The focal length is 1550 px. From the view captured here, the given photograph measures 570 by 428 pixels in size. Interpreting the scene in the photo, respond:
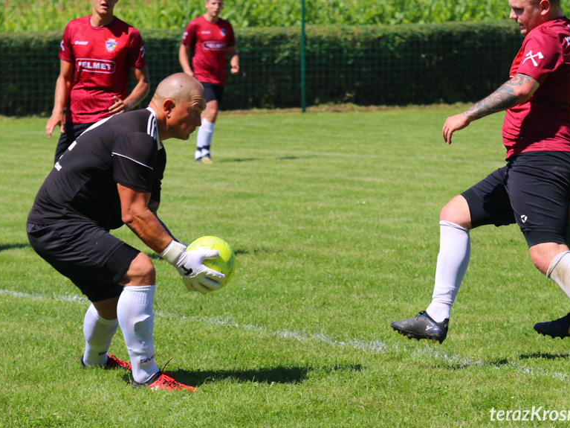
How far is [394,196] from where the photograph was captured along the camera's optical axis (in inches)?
815

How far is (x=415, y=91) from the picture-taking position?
168ft

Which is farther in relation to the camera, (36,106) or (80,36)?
(36,106)

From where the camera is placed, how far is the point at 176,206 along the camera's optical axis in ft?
64.8

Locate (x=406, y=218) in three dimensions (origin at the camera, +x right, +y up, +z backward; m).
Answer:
(1.41, -0.05, -18.02)

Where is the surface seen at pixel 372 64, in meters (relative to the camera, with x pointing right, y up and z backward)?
(2.80, 4.78, -49.58)

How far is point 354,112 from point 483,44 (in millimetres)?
5307

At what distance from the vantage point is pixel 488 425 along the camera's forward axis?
7.40 m

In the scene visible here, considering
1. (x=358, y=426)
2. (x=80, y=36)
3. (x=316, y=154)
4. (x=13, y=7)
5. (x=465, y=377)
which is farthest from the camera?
(x=13, y=7)

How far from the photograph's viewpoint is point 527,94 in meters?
8.25

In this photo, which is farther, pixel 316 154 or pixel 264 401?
pixel 316 154

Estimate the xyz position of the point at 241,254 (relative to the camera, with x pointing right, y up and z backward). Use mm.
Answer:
(-417, -389, -15018)

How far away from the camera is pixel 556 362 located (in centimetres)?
919

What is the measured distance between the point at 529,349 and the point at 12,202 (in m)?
11.8

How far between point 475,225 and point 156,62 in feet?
124

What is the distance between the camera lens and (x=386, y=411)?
7.79 meters

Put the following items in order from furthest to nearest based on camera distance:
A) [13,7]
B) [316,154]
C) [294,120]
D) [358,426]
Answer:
1. [13,7]
2. [294,120]
3. [316,154]
4. [358,426]

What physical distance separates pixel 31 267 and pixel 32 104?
104 feet

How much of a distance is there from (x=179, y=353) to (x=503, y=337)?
7.06 feet

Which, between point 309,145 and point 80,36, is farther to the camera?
point 309,145

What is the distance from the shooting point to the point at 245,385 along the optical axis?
8.52 m

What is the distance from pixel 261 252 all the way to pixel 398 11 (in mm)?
42525

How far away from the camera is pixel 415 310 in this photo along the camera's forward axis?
37.3ft
